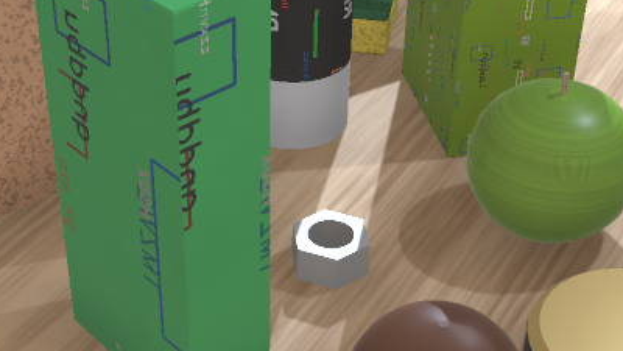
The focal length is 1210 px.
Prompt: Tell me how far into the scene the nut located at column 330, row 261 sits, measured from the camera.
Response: It's 528 mm away.

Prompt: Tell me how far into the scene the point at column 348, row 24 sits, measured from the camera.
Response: It's 605 mm away.

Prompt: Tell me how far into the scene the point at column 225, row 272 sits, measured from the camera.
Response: It's 436 mm away.

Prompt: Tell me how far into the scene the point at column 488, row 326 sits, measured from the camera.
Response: It's 426 mm away.

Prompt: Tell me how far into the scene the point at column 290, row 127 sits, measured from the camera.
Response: It's 618 mm away.

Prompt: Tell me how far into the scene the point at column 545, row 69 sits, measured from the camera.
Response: It's 603 mm away.

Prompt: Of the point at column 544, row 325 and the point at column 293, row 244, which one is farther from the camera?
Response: The point at column 293, row 244 is deeper.

